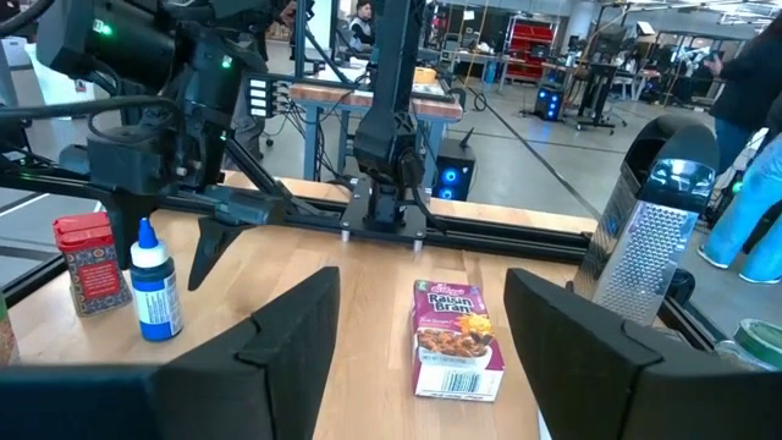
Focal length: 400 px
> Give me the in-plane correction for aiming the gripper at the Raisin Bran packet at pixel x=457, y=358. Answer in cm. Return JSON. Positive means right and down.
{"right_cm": 4.8, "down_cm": 17.7}
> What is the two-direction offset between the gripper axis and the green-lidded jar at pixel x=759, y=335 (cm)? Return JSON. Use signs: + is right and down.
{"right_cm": 27.1, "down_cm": 13.4}
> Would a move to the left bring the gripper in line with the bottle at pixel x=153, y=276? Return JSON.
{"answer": true}
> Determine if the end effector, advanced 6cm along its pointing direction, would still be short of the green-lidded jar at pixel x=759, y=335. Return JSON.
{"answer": true}
